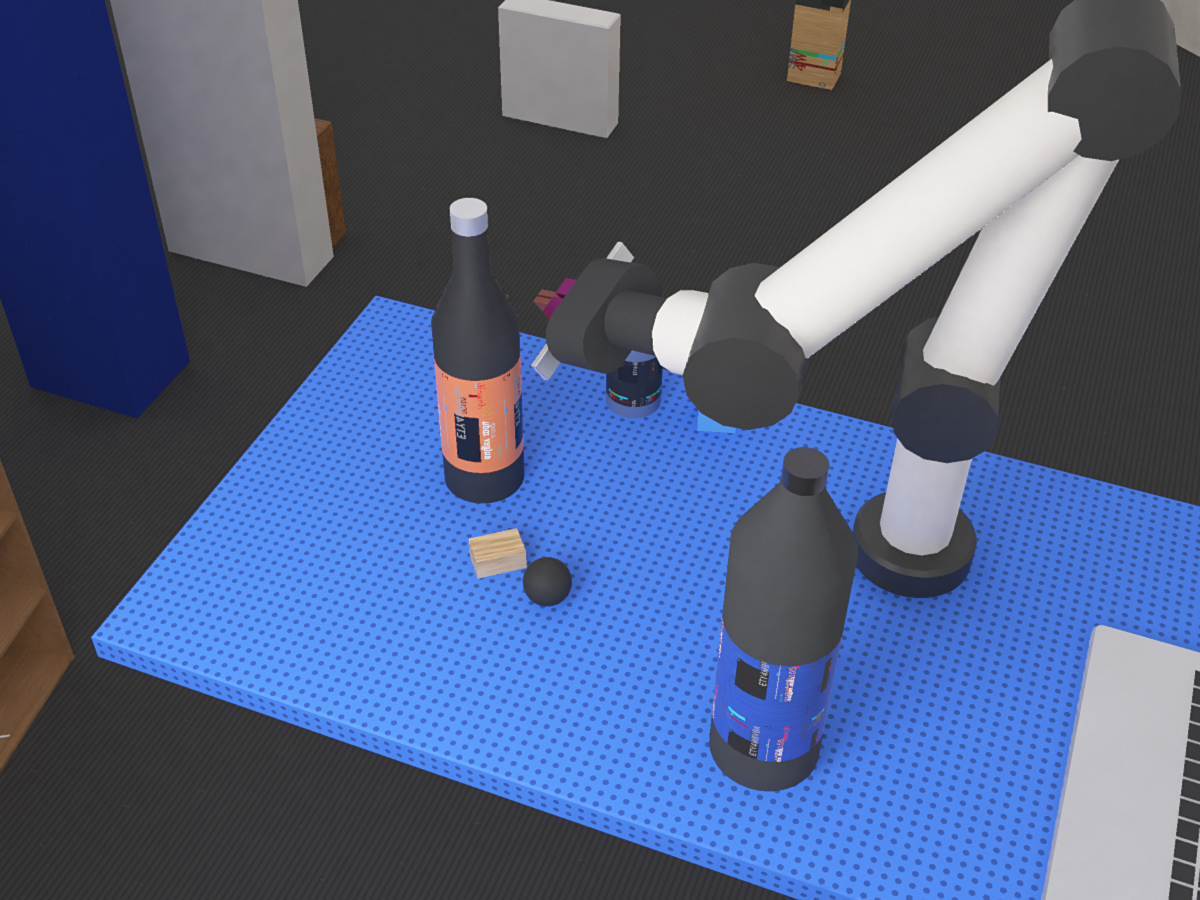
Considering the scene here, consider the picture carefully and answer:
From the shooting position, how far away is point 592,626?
4.087ft

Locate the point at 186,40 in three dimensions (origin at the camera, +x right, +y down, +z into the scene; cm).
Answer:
(-78.8, -78.0, 276.6)

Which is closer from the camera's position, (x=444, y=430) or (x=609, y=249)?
(x=444, y=430)

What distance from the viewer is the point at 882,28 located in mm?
3968

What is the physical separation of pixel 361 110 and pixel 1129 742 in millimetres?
2881

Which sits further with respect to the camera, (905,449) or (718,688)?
(905,449)

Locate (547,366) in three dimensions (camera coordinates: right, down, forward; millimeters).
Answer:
(-42, -67, 1159)

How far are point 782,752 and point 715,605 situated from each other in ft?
0.653

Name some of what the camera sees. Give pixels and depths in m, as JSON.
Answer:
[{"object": "bottle", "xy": [781, 628], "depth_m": 0.994}]

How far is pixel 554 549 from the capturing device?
1311mm

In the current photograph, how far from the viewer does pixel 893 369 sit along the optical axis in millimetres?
2909

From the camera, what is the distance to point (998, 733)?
116.9 centimetres

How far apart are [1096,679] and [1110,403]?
5.810ft

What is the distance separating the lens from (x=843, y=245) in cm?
99.0

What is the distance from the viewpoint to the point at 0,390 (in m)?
2.833

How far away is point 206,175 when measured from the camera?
9.770 feet

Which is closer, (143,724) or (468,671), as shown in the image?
(468,671)

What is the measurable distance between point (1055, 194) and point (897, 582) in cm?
39.4
